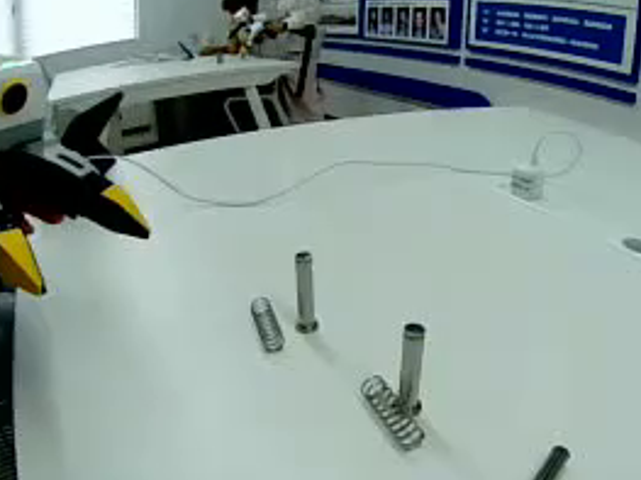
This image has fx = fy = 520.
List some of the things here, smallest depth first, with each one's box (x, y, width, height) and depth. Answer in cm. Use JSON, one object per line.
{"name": "metal pin", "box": [397, 322, 27, 92], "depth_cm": 27.2}
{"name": "metal spring", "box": [361, 375, 63, 76], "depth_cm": 30.8}
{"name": "metal spring", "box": [251, 297, 32, 56], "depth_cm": 36.9}
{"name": "white power adapter", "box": [512, 161, 34, 41], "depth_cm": 61.1}
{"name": "white desk", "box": [49, 56, 246, 76], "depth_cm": 193.9}

